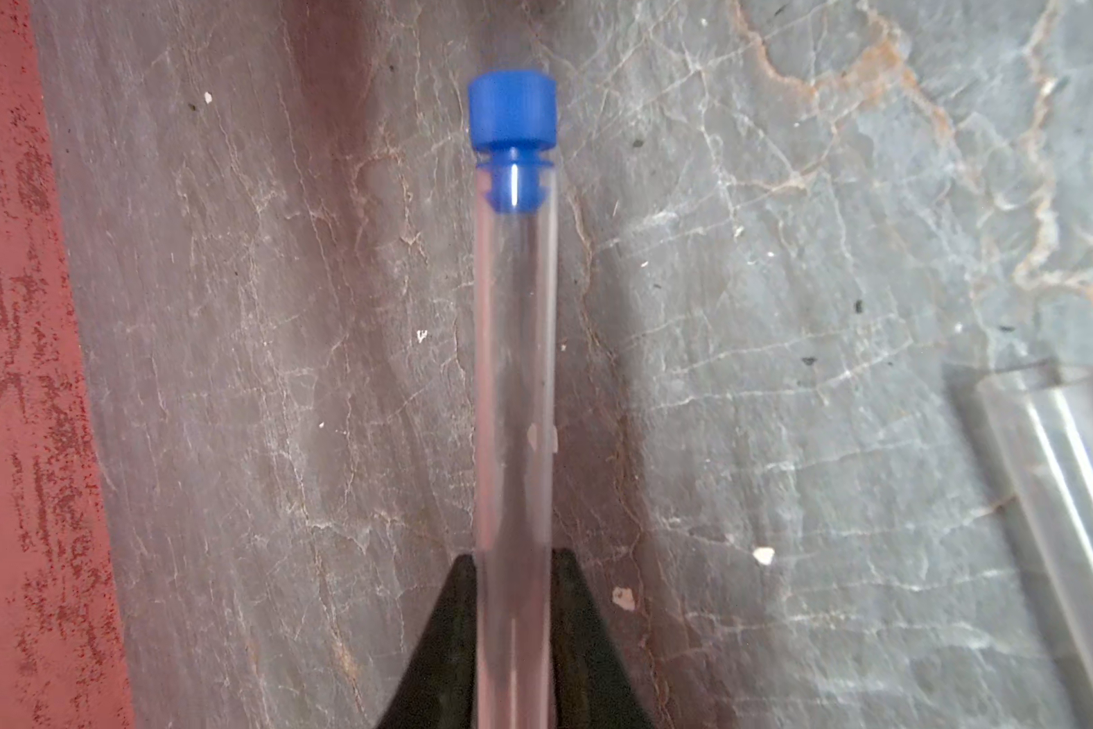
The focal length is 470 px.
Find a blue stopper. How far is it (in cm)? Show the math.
Pixel: (513, 98)
Edge pixels: (469, 111), (556, 109)
Size in the image = sqrt((556 - 469)^2 + (111 - 109)^2) = 87 px
Real size ≈ 1.4 cm
Distance = focal length * real size / size in the image = 470 * 1.4 / 87 = 7.6 cm
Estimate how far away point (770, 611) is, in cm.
11.7
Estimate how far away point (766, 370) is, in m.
0.11
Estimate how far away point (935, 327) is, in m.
0.09
